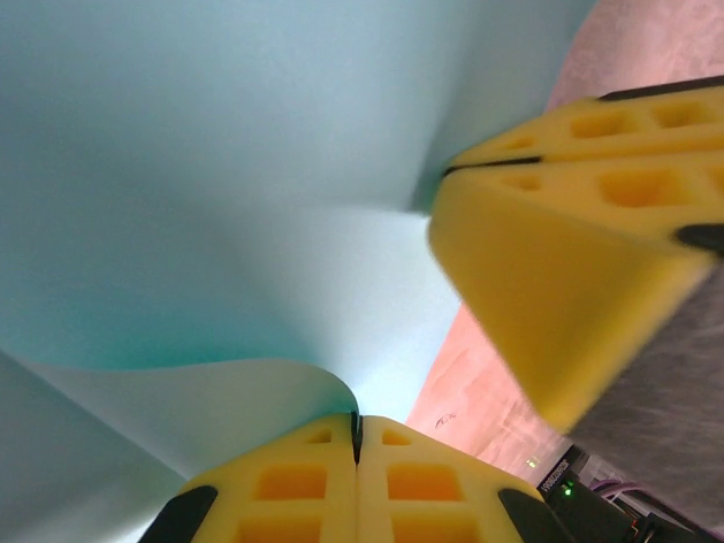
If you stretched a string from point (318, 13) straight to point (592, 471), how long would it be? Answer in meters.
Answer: ~0.478 m
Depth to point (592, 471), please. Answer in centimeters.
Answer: ~42.3 cm
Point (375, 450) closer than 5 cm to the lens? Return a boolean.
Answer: false
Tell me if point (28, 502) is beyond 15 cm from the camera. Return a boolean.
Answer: false
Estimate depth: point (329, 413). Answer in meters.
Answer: ~0.090 m
